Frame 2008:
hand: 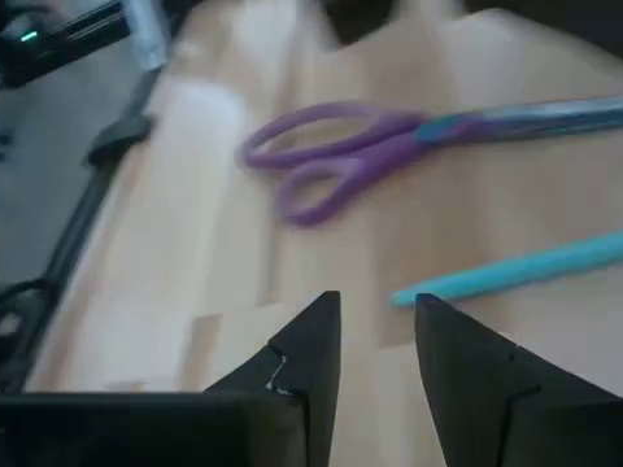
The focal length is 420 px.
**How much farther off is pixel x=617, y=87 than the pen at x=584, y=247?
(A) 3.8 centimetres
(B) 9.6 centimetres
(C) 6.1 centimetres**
(A)

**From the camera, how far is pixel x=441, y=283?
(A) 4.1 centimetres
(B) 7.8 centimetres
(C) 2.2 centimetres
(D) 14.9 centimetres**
(D)

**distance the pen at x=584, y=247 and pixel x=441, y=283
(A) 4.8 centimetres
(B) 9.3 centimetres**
(A)

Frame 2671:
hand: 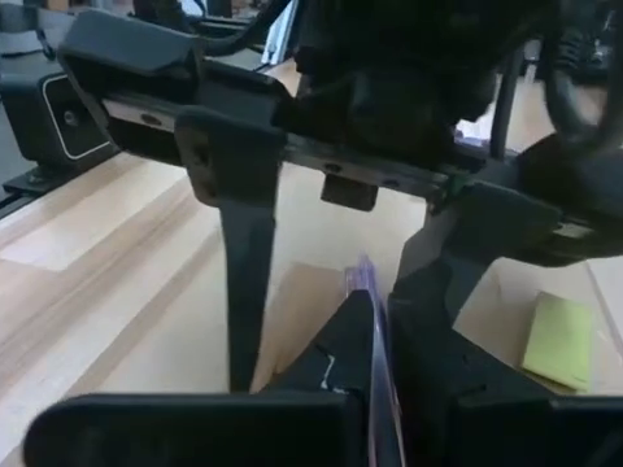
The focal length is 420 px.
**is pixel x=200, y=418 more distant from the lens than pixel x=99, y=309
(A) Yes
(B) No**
(B)

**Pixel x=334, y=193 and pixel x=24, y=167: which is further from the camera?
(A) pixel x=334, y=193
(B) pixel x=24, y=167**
(B)

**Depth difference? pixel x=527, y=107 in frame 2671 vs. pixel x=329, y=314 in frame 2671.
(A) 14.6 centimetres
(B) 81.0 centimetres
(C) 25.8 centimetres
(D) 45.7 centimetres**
(C)

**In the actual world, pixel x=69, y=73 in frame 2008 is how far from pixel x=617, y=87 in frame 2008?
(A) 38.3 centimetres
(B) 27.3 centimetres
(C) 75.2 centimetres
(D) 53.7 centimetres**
(D)

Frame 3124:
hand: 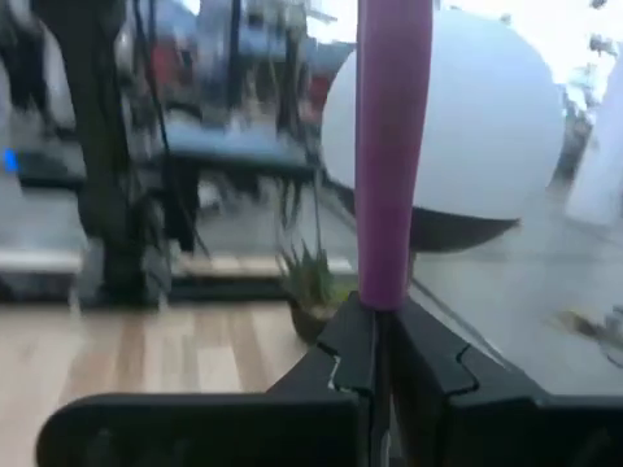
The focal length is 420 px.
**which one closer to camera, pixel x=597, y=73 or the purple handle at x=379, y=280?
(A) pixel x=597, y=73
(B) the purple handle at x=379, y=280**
(B)

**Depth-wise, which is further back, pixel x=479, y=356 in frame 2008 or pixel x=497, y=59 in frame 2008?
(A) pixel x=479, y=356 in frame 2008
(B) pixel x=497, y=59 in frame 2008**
(B)

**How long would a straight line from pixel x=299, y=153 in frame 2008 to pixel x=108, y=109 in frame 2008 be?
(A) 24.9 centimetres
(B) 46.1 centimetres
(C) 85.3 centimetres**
(A)

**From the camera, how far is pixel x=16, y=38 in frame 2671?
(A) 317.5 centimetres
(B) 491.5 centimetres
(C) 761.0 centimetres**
(A)

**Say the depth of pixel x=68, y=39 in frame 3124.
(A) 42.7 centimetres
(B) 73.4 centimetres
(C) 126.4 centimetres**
(A)

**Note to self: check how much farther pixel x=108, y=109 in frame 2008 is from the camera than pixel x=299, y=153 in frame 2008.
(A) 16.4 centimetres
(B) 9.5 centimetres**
(A)

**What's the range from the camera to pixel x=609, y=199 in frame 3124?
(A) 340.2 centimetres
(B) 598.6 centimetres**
(A)

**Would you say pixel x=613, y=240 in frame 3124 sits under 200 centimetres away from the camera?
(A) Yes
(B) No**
(B)

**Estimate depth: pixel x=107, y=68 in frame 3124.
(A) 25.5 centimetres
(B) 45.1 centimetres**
(B)

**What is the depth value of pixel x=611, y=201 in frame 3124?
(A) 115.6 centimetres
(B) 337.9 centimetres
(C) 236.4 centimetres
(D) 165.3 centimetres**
(B)

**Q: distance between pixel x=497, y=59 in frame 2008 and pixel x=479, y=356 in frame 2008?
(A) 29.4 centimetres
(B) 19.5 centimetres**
(B)

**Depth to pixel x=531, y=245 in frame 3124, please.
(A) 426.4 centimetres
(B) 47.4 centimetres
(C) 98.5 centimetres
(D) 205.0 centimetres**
(A)

